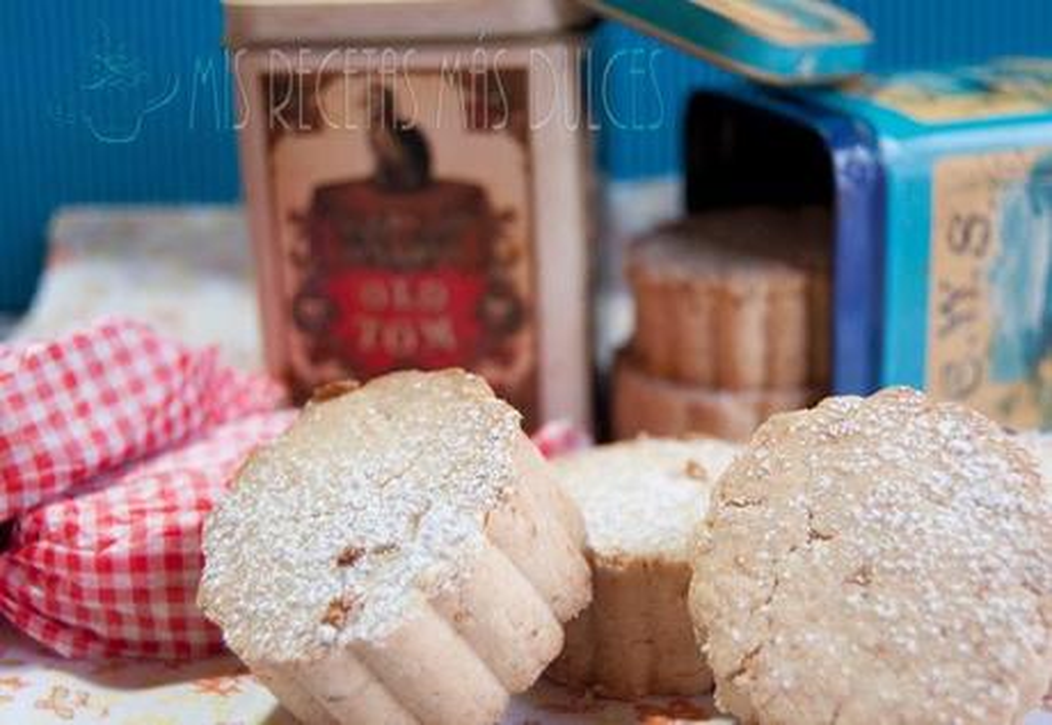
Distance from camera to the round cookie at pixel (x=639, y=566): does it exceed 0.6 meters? no
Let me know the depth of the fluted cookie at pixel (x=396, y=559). 0.35 meters
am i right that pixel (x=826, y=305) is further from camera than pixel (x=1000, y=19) no
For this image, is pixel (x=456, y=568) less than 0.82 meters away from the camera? yes
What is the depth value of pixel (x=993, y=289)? 0.44 meters
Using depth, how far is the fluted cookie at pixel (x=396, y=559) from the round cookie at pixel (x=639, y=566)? 0.04 meters
